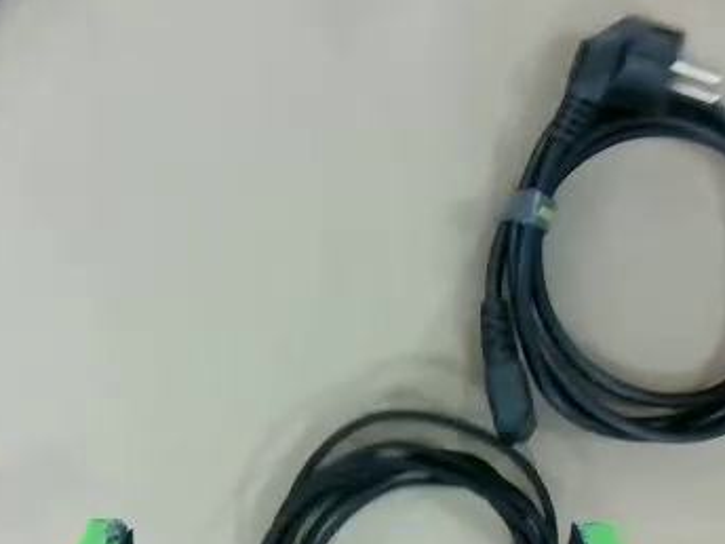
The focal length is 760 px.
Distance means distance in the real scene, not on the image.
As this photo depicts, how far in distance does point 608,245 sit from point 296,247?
12.8 centimetres

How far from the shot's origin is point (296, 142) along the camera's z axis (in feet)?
0.976

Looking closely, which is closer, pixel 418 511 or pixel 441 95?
pixel 441 95

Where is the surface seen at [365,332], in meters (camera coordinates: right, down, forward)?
(0.001, 0.024, 0.307)

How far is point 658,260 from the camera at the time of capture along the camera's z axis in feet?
1.006

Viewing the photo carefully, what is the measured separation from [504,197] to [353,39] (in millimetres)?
87

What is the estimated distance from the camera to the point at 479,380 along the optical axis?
311 mm

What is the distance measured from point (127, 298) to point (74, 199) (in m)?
0.047

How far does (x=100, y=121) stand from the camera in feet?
0.965

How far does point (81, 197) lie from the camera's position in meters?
0.298

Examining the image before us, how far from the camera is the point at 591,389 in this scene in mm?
302

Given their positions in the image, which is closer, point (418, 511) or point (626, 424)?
point (626, 424)

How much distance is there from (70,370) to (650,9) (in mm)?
289

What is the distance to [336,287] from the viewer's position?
30.5cm

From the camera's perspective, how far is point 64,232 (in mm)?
299

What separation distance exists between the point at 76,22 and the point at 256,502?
0.218m

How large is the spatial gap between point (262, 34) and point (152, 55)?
45mm

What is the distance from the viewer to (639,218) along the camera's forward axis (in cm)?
30.4

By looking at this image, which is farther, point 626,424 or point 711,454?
point 711,454

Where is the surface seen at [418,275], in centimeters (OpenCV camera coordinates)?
(2.2, 0.1, 30.5)

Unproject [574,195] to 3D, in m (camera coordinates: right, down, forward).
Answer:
(0.086, -0.032, 0.302)
